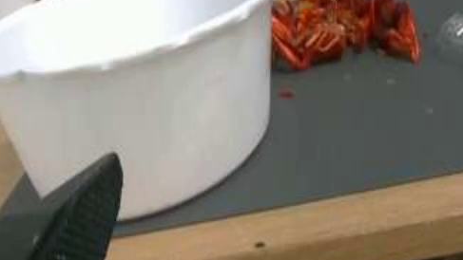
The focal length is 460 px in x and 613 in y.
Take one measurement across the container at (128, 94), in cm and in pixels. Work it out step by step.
True size ≈ 17.5 cm
Edges: (7, 133), (269, 50)
Size in pixels = √((269 − 7)² + (133 − 50)²) = 275 px
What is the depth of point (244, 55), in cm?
30.1
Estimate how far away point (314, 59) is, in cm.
45.4
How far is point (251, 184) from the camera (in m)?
0.314
